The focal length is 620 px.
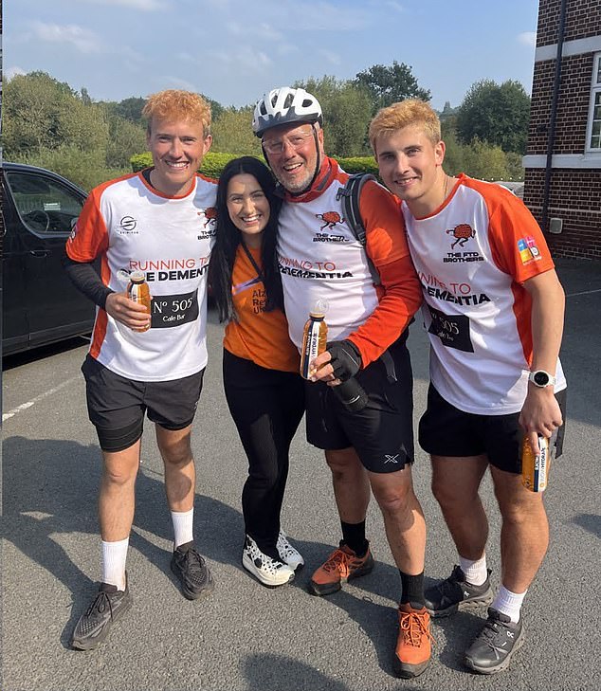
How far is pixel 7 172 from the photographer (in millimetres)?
5914

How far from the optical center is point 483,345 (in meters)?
2.36

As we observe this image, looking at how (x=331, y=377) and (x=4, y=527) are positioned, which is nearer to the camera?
(x=331, y=377)

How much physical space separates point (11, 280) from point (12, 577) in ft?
11.7

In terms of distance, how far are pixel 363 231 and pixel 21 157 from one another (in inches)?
1041

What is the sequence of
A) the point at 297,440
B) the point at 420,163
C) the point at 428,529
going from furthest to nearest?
the point at 297,440 → the point at 428,529 → the point at 420,163

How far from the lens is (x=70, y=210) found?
6.71 m

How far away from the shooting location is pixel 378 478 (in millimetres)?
2520

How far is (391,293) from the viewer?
2455mm

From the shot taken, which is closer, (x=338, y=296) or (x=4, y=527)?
(x=338, y=296)

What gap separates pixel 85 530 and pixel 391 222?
7.93 ft

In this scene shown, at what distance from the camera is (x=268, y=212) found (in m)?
2.63

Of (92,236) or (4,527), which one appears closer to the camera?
(92,236)

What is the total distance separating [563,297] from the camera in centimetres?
223

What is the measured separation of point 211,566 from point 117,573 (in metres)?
0.53

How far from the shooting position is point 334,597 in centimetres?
292

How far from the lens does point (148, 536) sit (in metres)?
3.44

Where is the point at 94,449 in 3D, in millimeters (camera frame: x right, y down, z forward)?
(-1514, 766, 4531)

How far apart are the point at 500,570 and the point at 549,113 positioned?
12.6 metres

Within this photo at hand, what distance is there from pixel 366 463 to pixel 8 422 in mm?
3626

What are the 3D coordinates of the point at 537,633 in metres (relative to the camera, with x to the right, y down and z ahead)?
(1.02, 1.23, 2.64)

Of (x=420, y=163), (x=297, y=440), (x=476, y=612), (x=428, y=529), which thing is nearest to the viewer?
(x=420, y=163)

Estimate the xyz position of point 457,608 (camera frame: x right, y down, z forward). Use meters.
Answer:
(0.72, 1.20, 2.83)
